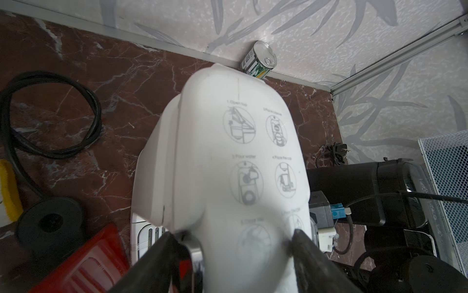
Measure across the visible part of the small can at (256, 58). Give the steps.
Actual size ≈ 7.1 cm
Edges: (248, 53), (271, 69)
Apparent size = √((271 − 248)² + (69 − 53)²) = 28 px
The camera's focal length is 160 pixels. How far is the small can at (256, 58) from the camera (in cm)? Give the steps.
Distance from the camera = focal length × actual size / apparent size = 160 × 7.1 / 28 = 40.6 cm
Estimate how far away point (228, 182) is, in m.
0.08
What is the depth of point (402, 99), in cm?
57.4
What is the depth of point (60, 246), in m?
0.20
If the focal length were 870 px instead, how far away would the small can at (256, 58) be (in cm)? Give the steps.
Distance from the camera = focal length × actual size / apparent size = 870 × 7.1 / 28 = 220.6 cm
